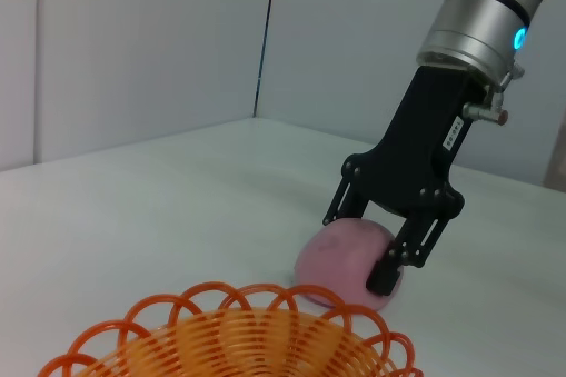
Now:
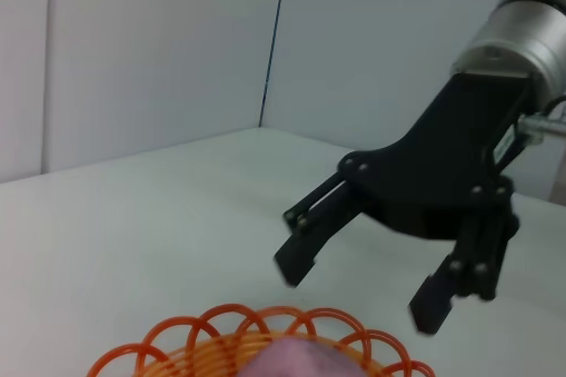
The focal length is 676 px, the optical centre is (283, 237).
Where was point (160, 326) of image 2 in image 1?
[142, 303]
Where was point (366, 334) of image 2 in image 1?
[347, 309]
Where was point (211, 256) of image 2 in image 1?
[202, 241]
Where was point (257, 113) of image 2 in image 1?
[251, 104]
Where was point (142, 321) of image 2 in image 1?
[131, 303]
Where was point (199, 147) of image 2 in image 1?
[193, 137]
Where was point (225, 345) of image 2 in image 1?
[207, 321]
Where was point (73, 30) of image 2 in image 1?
[63, 21]
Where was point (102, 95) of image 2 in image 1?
[94, 85]
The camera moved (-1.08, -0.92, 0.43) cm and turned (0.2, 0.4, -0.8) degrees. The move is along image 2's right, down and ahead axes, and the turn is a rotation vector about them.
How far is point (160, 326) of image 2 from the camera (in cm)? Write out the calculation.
Match in image 1: (142, 303)
Lens distortion: small
Corrected for the turn = (142, 303) rotated by (-0.2, -0.4, 0.8) degrees = (136, 303)
Shift in x = 136 − 160 = -24 px
Pixels from centre = 136 − 283 = -147 px
Depth = (focal length × move right − pixels from centre × move ahead) ÷ shift = (676 × (-1.08) − (-147) × 0.43) ÷ (-24) = (-730.08 − (-63.21)) ÷ (-24) = -666.87 ÷ (-24) = 27.8 cm
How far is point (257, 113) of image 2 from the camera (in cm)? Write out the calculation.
Match in image 1: (251, 104)
Lens distortion: small
Corrected for the turn = (251, 104) rotated by (-0.2, -0.4, 0.8) degrees = (248, 106)
Shift in x = 248 − 257 = -9 px, too small to triangulate
Estimated depth ≈ 86.6 cm
